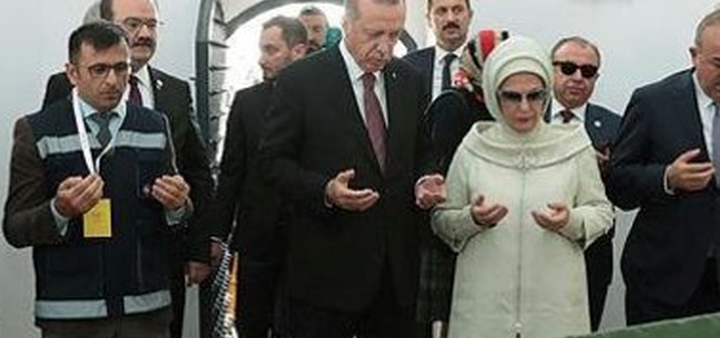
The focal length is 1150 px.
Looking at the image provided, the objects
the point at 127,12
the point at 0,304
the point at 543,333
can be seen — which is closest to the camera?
the point at 543,333

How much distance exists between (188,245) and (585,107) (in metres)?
1.69

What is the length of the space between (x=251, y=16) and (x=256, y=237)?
2.02m

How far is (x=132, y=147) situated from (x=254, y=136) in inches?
31.6

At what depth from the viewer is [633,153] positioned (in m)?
3.61

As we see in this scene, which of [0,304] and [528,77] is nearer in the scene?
[528,77]

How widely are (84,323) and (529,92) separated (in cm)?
138

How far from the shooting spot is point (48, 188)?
10.5 ft

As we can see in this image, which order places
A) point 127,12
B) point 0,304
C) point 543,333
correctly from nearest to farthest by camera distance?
1. point 543,333
2. point 127,12
3. point 0,304

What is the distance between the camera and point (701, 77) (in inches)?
139

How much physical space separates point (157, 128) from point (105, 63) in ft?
0.83

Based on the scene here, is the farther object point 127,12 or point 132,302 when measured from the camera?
point 127,12

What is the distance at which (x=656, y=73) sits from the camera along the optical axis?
5.29m

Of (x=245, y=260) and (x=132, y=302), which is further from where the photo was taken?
(x=245, y=260)

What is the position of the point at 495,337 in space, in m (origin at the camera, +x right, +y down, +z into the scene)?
(0.36, 0.45, 3.02)

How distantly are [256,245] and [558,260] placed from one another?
1276 mm

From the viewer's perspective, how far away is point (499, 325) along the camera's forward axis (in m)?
3.03

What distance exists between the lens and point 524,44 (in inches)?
122

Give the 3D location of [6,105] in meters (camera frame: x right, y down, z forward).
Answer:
(-1.43, -0.25, 4.68)

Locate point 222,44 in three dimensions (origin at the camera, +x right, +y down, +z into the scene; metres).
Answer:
(-0.58, -0.53, 4.93)

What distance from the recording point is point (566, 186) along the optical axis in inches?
122

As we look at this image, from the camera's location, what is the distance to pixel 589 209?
307 centimetres

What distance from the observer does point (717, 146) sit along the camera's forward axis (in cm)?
355
